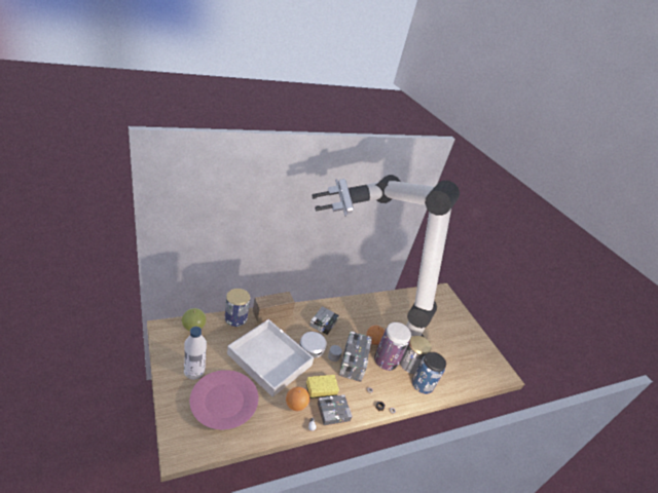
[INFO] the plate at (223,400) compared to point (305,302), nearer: The plate at (223,400).
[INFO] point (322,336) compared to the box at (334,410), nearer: The box at (334,410).
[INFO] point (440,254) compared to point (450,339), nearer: Point (440,254).
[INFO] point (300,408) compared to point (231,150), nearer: Point (300,408).
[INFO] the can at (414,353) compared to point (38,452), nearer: The can at (414,353).
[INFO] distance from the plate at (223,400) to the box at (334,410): 1.0 ft.
